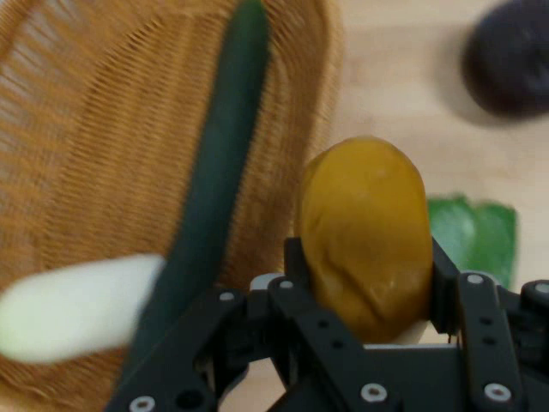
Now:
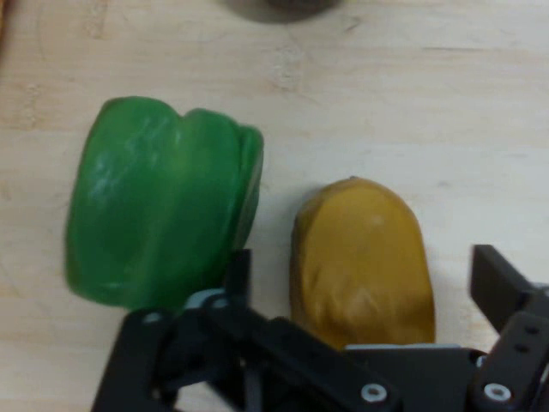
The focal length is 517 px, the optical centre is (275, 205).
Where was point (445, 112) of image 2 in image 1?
out of view
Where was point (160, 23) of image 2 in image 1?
[414, 139]
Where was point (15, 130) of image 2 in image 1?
hidden
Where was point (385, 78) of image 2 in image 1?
out of view
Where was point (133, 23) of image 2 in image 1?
[395, 140]
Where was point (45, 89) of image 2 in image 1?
hidden
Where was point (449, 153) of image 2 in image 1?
out of view
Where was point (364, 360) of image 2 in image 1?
on the gripper
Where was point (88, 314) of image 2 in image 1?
hidden
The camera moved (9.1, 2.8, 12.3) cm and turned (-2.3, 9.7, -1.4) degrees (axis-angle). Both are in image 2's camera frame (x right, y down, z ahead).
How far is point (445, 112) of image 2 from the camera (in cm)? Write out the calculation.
Same point in image 1: out of view, so can't triangulate
Depth by eye ≈ 23.8 cm
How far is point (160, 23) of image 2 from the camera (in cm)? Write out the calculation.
Same point in image 1: (414, 139)
Lens distortion: small
With the camera's turn undone = (414, 139) rotated by (2.3, -9.7, 1.4) degrees = (326, 122)
Parallax in x = 326 − 160 = 166 px
Pixels from centre = 326 − 275 = 51 px
Depth = (focal length × move right − pixels from centre × move ahead) ÷ parallax = (517 × 9.1 − 51 × 12.3) ÷ 166 = (4704.7 − 627.3) ÷ 166 = 4077.4 ÷ 166 = 24.6 cm
